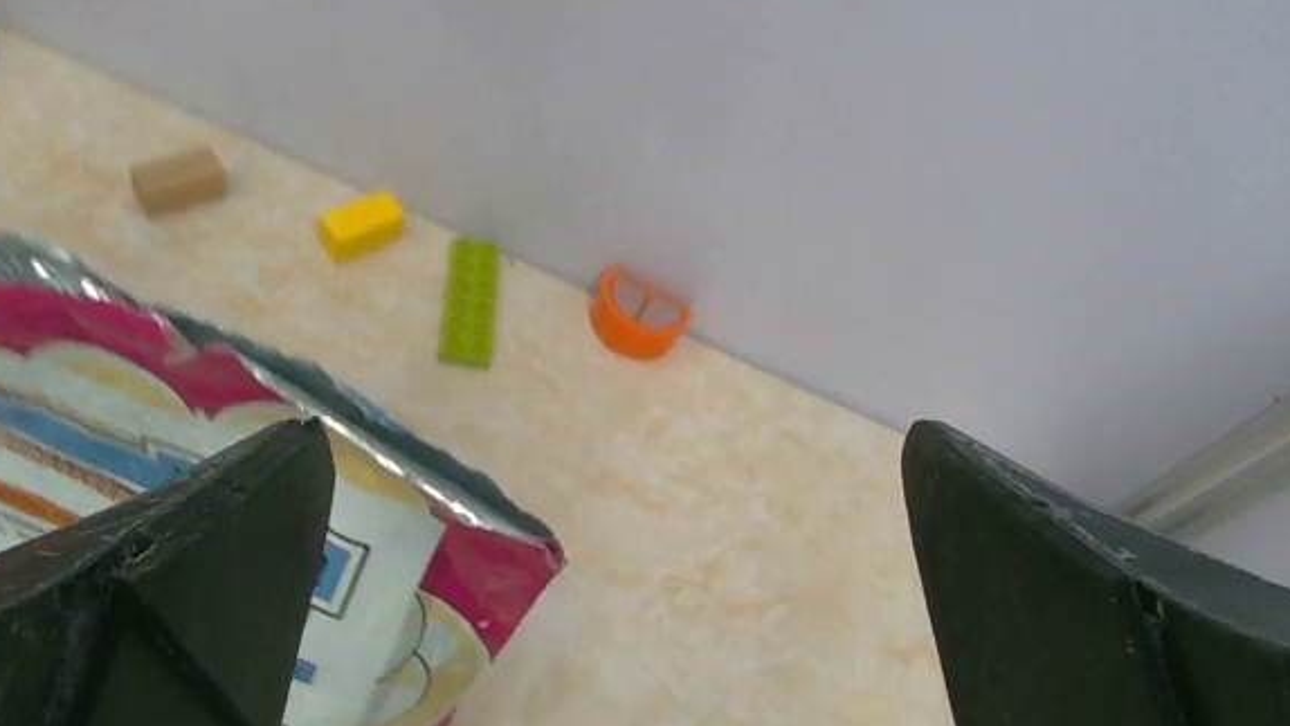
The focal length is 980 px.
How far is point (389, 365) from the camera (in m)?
0.598
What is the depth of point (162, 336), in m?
0.218
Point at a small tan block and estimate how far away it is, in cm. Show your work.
Pixel: (176, 180)
Opposite edges: (133, 193), (222, 169)
Size in the image = sqrt((222 - 133)^2 + (193 - 169)^2) = 92 px
Real size: about 5.4 cm
Depth = focal length * real size / size in the image = 980 * 5.4 / 92 = 57.5 cm
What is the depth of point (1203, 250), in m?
0.520
